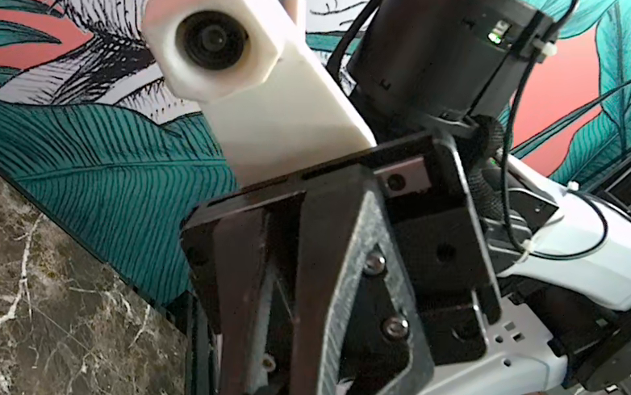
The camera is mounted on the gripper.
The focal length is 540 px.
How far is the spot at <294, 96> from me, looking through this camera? 6.9in
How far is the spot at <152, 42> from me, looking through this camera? 5.8in
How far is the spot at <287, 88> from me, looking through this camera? 6.8in
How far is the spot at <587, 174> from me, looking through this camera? 32.1in
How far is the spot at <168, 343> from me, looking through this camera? 25.2in
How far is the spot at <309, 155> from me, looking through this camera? 7.6in
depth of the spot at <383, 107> 9.6in
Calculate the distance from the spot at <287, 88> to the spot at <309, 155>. 1.1in
